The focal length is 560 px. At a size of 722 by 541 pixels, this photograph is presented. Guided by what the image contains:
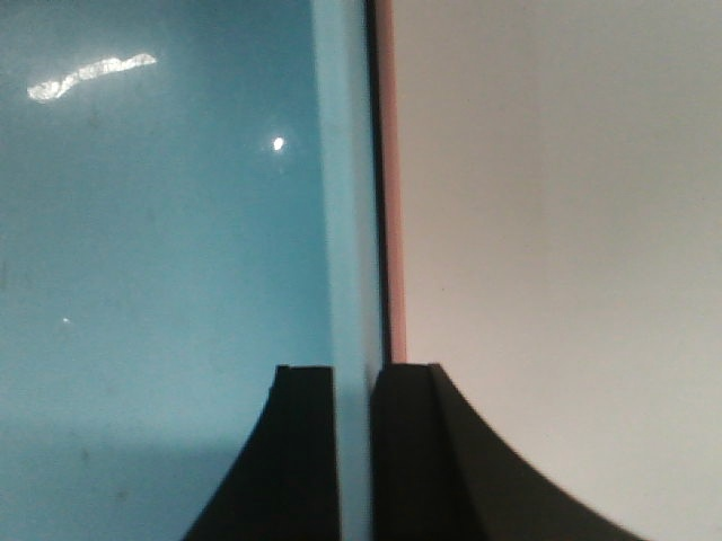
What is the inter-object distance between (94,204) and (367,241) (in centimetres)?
14.1

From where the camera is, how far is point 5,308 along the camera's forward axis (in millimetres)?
202

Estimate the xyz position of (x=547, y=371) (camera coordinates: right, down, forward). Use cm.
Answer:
(8.4, 5.4, 25.4)

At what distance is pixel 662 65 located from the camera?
9.02 inches

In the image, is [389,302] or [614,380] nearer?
[389,302]

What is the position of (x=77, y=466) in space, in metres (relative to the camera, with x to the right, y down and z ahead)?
(-0.114, 0.086, 0.225)

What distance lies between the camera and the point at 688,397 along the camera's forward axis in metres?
0.247

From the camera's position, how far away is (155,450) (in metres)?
0.223

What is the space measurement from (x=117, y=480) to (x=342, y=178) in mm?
179

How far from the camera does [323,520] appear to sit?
0.220ft

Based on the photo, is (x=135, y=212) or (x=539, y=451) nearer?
(x=135, y=212)

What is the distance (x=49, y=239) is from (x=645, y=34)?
0.250 metres

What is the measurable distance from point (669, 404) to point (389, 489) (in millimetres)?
219

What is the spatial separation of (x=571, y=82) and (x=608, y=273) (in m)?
0.083

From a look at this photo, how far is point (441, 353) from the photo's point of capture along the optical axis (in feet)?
0.850

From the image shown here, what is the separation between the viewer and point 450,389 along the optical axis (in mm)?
100

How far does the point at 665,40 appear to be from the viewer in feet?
0.747

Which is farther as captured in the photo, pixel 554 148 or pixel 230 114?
pixel 554 148

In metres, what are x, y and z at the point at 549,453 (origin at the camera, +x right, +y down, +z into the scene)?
(0.087, 0.094, 0.259)

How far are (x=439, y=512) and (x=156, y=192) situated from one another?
174 mm

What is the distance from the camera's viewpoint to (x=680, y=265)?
239 millimetres
